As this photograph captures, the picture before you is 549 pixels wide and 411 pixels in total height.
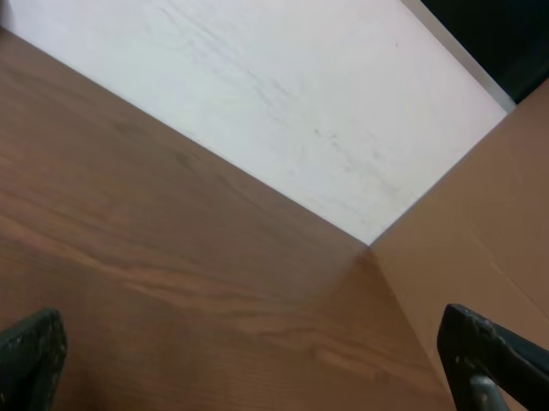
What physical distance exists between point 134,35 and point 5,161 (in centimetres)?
26.9

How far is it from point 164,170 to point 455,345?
0.422m

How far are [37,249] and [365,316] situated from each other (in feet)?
1.415

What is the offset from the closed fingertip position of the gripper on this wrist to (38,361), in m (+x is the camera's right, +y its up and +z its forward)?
(-0.046, -0.001, -0.014)

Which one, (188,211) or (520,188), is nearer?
(188,211)

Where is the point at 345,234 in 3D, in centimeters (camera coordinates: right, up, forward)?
(13.8, -5.7, 73.9)

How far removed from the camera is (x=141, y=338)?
0.883ft

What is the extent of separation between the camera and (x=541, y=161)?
58.8 cm

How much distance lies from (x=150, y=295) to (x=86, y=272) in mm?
55

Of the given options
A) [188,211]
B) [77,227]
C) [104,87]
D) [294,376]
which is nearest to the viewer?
[77,227]

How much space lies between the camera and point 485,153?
67.3 centimetres

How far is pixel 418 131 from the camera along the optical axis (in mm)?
654

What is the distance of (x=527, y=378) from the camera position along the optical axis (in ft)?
0.224

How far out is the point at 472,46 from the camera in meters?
0.584

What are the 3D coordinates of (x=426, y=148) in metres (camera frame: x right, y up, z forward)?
(0.267, 0.101, 0.678)

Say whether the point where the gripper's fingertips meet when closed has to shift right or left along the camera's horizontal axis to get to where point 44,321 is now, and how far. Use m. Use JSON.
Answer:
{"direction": "left", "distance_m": 0.047}

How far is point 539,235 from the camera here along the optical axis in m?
0.539

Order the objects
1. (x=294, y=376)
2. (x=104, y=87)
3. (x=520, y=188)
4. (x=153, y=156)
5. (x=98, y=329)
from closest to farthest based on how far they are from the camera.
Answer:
(x=98, y=329)
(x=294, y=376)
(x=153, y=156)
(x=104, y=87)
(x=520, y=188)

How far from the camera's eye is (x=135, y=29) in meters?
0.480

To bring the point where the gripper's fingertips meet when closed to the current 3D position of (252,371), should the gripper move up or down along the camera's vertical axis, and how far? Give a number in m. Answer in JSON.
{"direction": "down", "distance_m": 0.109}

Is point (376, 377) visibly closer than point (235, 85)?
Yes

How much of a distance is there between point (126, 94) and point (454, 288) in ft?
1.900

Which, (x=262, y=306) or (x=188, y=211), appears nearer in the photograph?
(x=262, y=306)

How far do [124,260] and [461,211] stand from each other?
0.564m

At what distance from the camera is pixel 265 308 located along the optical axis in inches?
15.63

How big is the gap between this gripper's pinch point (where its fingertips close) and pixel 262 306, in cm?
31.0

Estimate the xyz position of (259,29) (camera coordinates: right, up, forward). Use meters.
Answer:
(-0.022, 0.244, 0.509)
